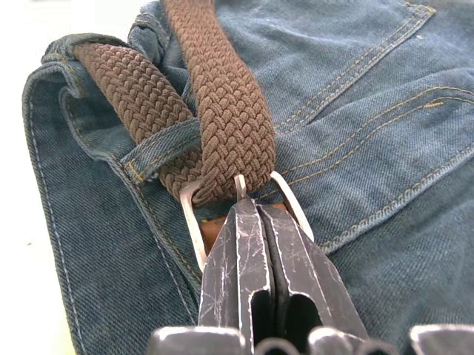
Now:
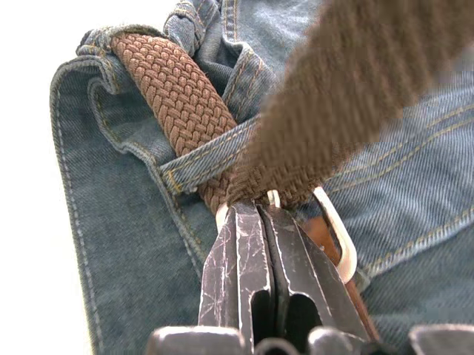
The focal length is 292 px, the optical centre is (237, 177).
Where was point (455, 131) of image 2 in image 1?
[395, 122]
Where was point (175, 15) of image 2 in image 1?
[136, 26]
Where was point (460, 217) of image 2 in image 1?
[396, 200]
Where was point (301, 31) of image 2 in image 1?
[261, 33]
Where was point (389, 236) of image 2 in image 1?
[336, 220]
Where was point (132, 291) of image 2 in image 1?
[108, 283]
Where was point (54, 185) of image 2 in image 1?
[30, 191]
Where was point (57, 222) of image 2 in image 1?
[34, 225]
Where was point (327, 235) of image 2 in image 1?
hidden
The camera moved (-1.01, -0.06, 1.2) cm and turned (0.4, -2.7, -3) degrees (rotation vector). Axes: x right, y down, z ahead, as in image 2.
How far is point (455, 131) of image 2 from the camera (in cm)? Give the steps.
In image 1: (395, 122)
Lens distortion: small
Without the rotation = (395, 122) rotated by (-0.4, 2.7, 3) degrees = (416, 132)
Disparity in x = 416 - 455 = -39 px
Pixels from centre = 416 - 237 = 179 px
Depth = (focal length * move right - pixels from centre * move ahead) / disparity = (292 * (-1.01) - 179 * 1.2) / (-39) = (-294.92 - 214.8) / (-39) = -509.72 / (-39) = 13.1 cm
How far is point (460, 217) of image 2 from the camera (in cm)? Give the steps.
In image 1: (396, 200)
Lens distortion: small
Without the rotation = (396, 200) rotated by (-0.4, 2.7, 3) degrees = (413, 212)
Disparity in x = 413 - 460 = -47 px
Pixels from centre = 413 - 237 = 176 px
Depth = (focal length * move right - pixels from centre * move ahead) / disparity = (292 * (-1.01) - 176 * 1.2) / (-47) = (-294.92 - 211.2) / (-47) = -506.12 / (-47) = 10.8 cm
